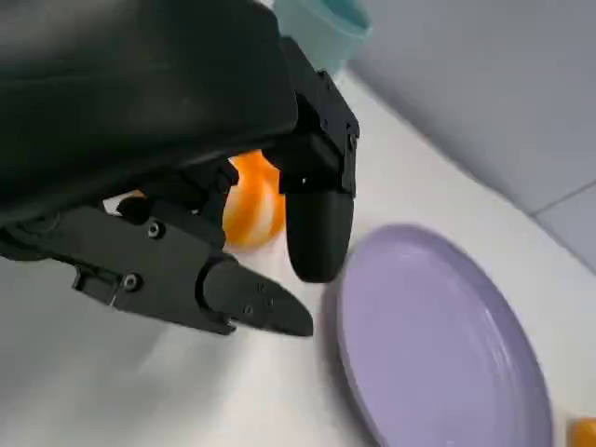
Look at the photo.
Question: What's the distance from my viewpoint to the plate at pixel [438, 355] in m?
Answer: 0.275 m

Question: Out of pixel [367, 177] and pixel [469, 24], which is closer in?
Answer: Pixel [367, 177]

Question: Using depth, how far is pixel [514, 410] from the plate at pixel [438, 355] in m?
Answer: 0.077 m

Question: Measured from the camera, is pixel [514, 410] farther than pixel [521, 161]? Answer yes or no.
Answer: No

Question: How far is it from pixel [521, 161] over to pixel [469, 24] in m?
Answer: 0.190 m

Question: What's the z-distance of pixel [409, 269] from the camera in m?
Answer: 0.306 m

